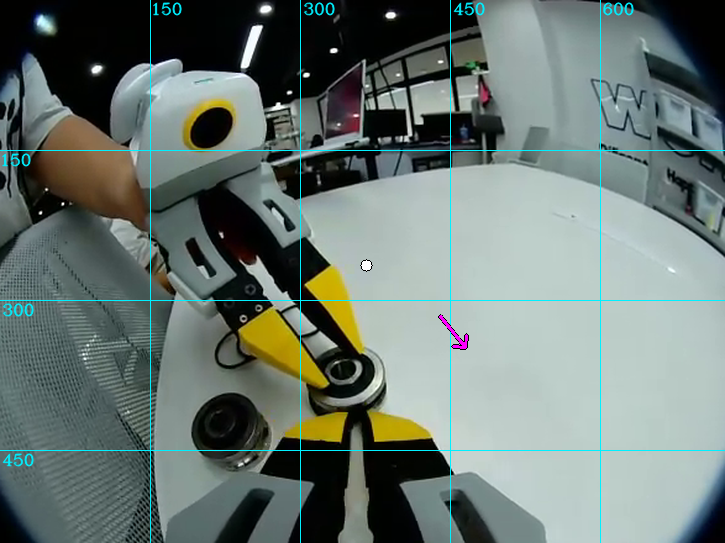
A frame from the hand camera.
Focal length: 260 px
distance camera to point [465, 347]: 15 cm.
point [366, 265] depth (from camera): 26 cm.
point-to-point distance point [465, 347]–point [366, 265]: 13 cm.
